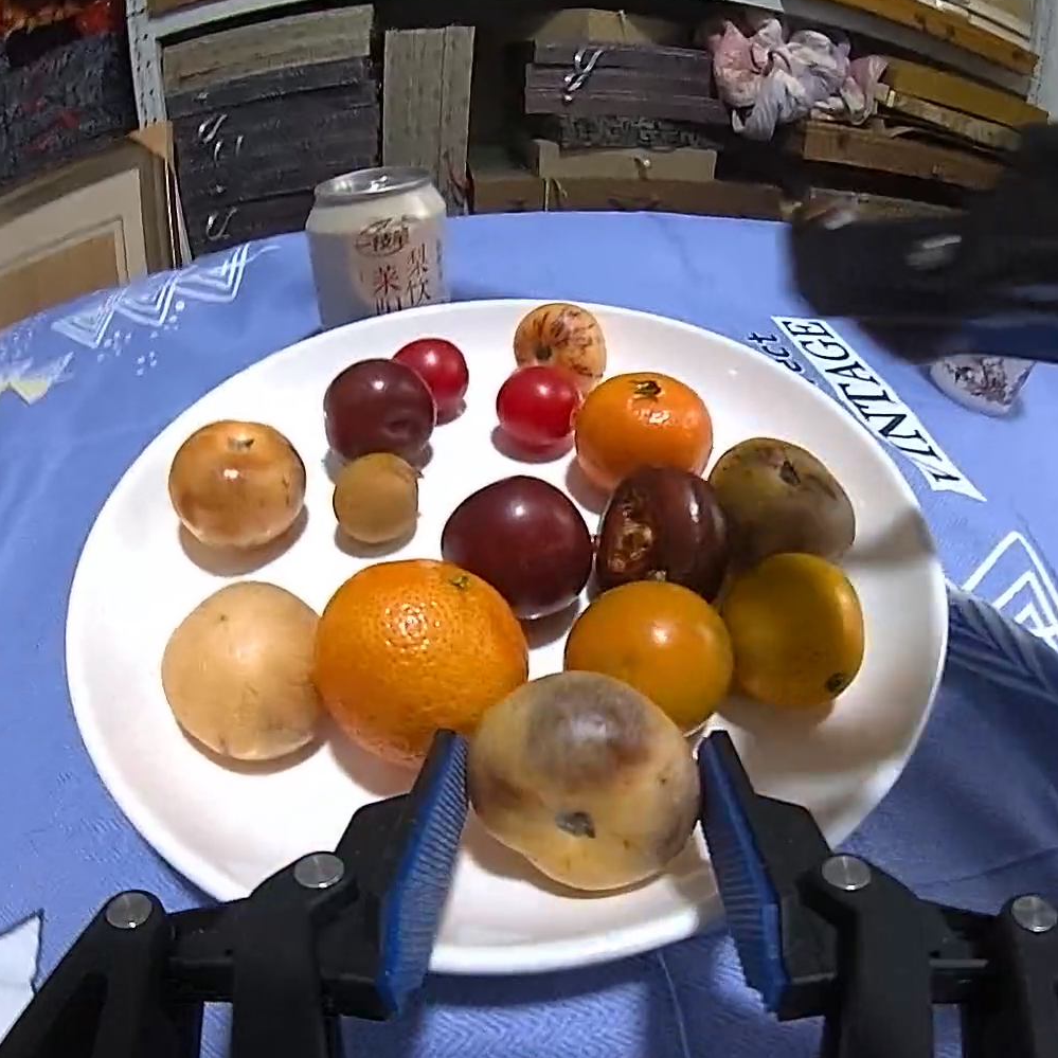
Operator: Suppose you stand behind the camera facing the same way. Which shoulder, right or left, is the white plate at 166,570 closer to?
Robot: Left
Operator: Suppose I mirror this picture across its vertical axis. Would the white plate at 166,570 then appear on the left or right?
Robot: Right
